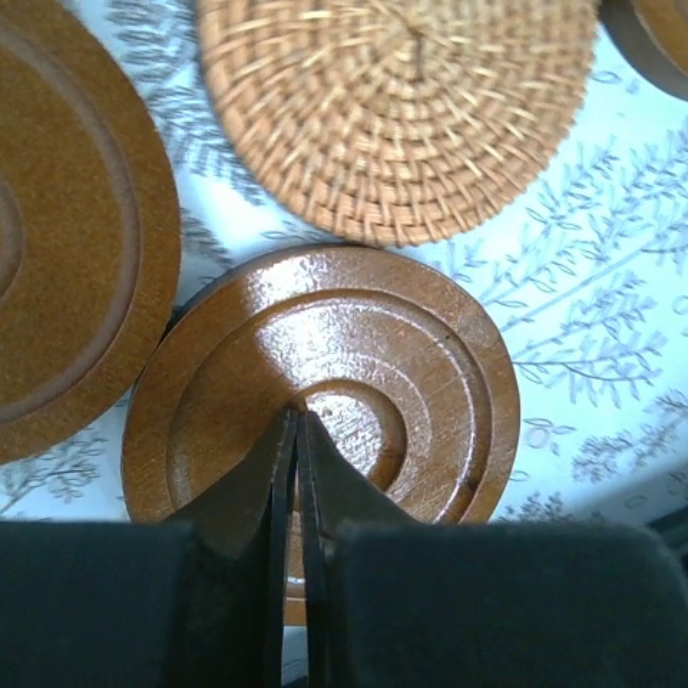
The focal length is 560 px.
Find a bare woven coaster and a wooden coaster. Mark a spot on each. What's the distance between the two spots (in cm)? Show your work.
Bare woven coaster: pixel (394, 121), depth ≈ 13.4 cm
Wooden coaster: pixel (363, 336), depth ≈ 14.2 cm
Offset across the image ≈ 5.2 cm
Depth offset = 14.2 - 13.4 = 0.8 cm
Total distance = √(offset across the image² + depth offset²) = √(5.2² + 0.8²) = 5.3 cm
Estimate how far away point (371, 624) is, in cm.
3.1
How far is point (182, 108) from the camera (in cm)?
12.8
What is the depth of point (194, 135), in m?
0.130
